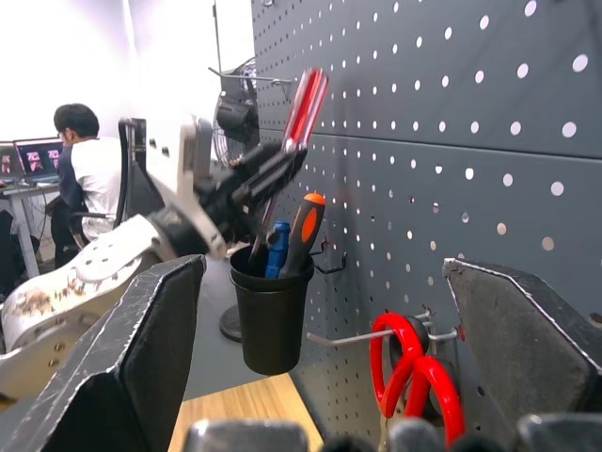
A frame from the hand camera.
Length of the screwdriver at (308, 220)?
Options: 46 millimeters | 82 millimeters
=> 82 millimeters
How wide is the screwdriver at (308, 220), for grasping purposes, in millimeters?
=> 23 millimeters
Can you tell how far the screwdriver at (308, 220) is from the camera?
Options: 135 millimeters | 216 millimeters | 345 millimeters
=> 345 millimeters
